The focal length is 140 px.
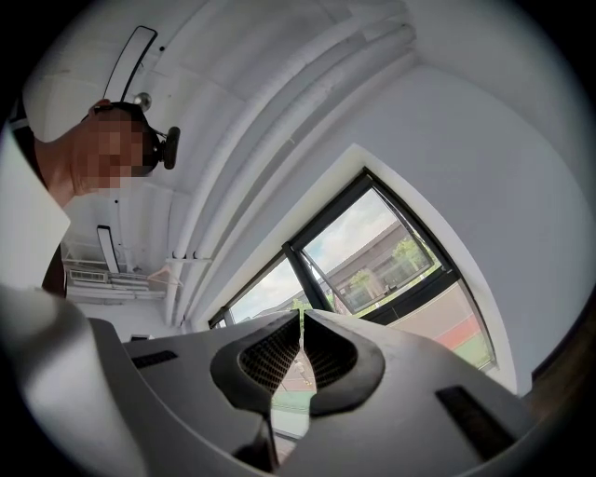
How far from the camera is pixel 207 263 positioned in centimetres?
133.9

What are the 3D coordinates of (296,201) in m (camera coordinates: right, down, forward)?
(-0.018, -0.255, 0.879)

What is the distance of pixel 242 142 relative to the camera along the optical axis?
2.267 ft

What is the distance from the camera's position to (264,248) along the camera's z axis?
114.9 cm

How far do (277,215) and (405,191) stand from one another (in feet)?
2.60

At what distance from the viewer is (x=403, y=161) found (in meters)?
0.51

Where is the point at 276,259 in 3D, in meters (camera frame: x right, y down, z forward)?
(-0.228, 0.178, 1.352)

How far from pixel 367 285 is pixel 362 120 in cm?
119.2

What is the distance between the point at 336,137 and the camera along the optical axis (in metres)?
0.74

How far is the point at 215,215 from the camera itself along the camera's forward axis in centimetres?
90.5

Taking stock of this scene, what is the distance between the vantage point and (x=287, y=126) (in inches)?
24.83

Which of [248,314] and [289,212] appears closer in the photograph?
[289,212]

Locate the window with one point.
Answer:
[372, 252]

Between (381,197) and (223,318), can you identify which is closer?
(381,197)

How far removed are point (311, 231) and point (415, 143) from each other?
2.895 ft

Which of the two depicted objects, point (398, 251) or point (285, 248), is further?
point (285, 248)

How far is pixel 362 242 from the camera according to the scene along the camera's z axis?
1054mm

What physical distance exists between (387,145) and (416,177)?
0.23 meters
